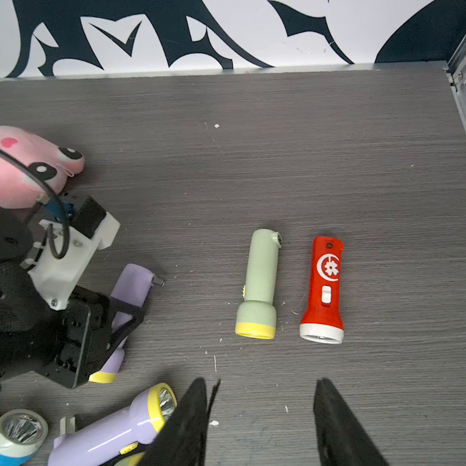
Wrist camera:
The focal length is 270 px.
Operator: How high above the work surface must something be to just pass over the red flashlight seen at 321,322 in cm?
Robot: 4.7
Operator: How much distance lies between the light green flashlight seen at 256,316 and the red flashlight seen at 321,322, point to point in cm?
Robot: 7.0
